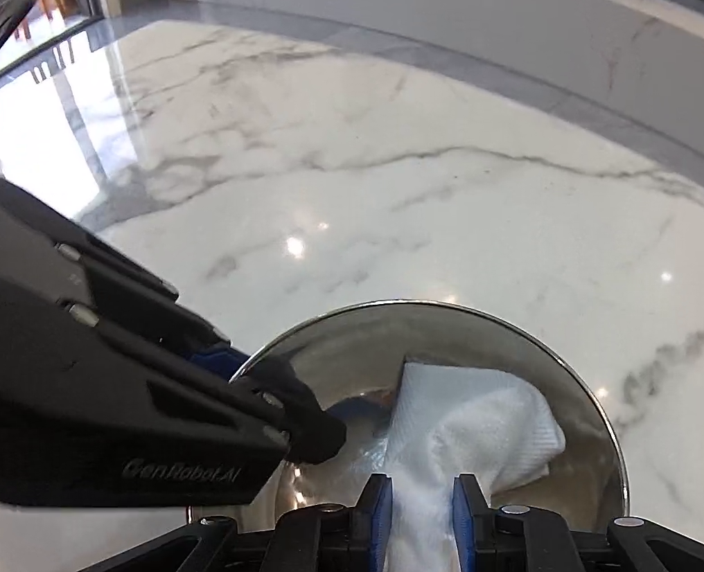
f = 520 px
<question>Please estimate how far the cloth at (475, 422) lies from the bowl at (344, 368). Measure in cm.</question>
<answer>4.5 cm</answer>
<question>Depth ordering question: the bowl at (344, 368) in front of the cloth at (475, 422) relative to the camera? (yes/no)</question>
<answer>no</answer>
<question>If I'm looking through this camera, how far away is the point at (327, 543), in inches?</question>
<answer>3.4 in</answer>
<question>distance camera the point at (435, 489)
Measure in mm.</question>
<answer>127 mm</answer>
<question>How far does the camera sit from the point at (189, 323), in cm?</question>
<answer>16.3 cm</answer>
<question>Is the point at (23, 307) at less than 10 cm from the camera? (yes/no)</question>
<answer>yes</answer>
